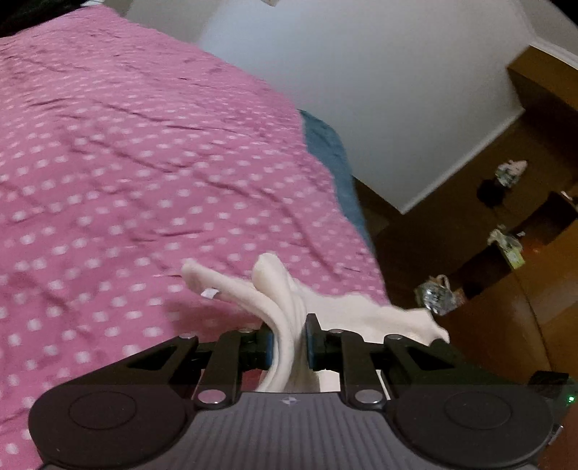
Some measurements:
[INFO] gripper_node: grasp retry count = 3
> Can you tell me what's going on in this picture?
A black gripper is at a piece of cream fabric beside a pink patterned bed cover, with a brown floor and a few small items off to the right.
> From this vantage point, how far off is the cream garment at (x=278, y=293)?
15 centimeters
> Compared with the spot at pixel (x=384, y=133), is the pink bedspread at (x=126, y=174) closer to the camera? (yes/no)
yes
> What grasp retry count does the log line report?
The log reports a grasp retry count of 3.
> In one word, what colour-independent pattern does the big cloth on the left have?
Dotted
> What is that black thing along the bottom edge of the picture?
A robot gripper
